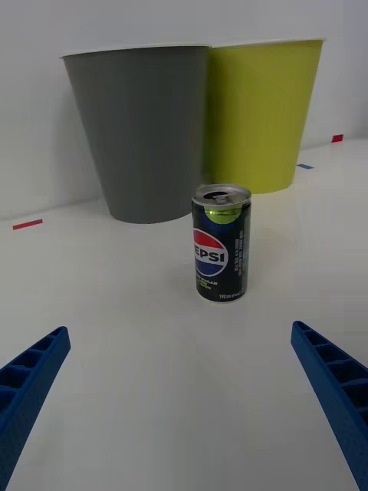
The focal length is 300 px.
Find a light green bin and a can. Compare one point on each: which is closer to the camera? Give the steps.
Light green bin: at (260, 115), depth ≈ 47.2 cm
Can: at (220, 242), depth ≈ 26.0 cm
Depths: 26.0 < 47.2
Answer: can
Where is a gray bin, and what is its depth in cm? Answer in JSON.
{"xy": [137, 130], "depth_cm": 39.2}
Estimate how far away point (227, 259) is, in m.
0.269
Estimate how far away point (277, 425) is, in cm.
18.2
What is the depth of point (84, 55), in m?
0.346
